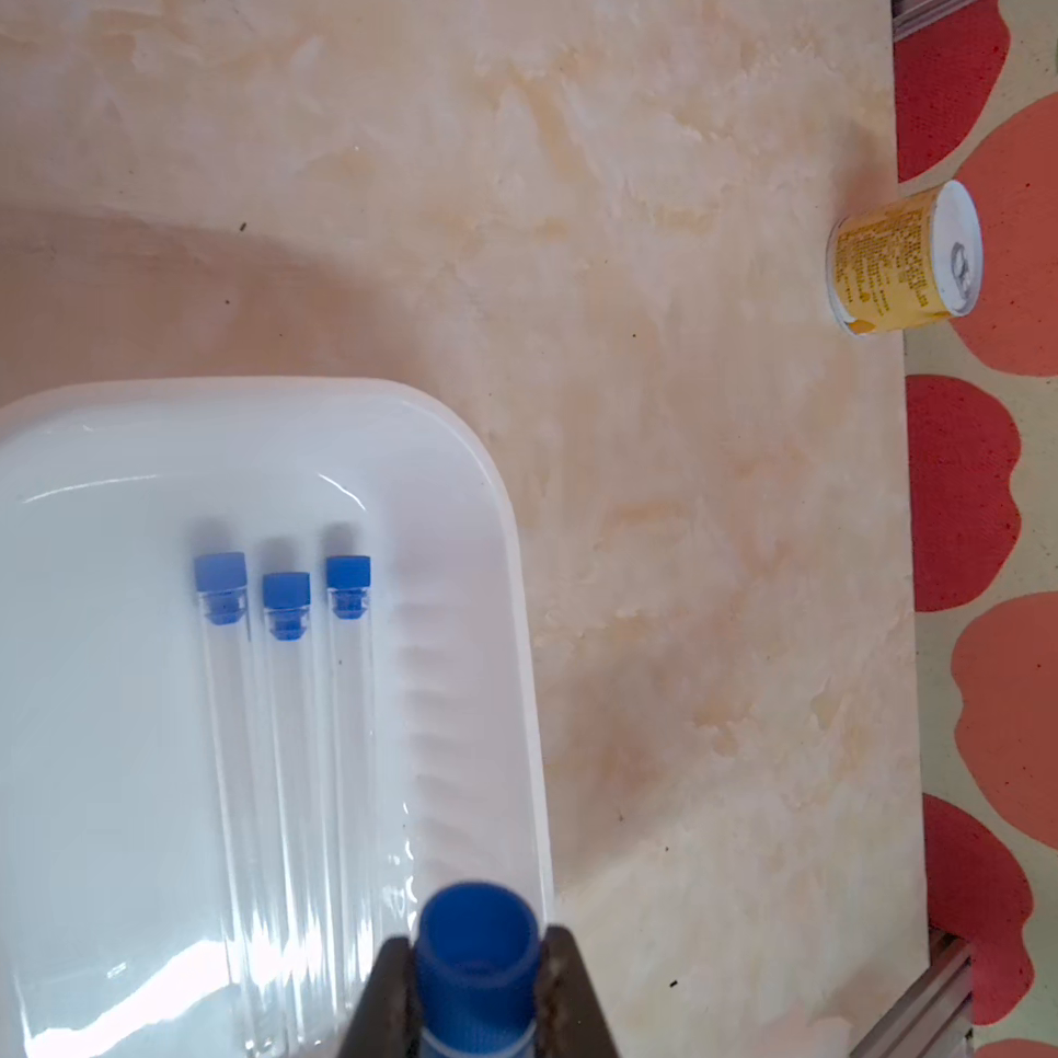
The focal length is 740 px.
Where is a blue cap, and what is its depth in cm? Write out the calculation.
Position in the image: (475, 949)
Edge pixels: (418, 992), (533, 992)
Size in the image = 533 − 418 = 115 px
Physical size ≈ 1.3 cm
Depth = focal length × physical size / size in the image = 740 × 1.3 / 115 = 8.4 cm
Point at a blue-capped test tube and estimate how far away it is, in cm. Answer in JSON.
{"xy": [256, 921], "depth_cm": 24.6}
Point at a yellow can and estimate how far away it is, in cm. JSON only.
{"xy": [906, 250], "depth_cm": 44.1}
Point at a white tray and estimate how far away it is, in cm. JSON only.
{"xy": [30, 642], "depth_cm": 20.6}
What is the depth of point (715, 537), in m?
0.407
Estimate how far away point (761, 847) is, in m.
0.436
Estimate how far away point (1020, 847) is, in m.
0.593
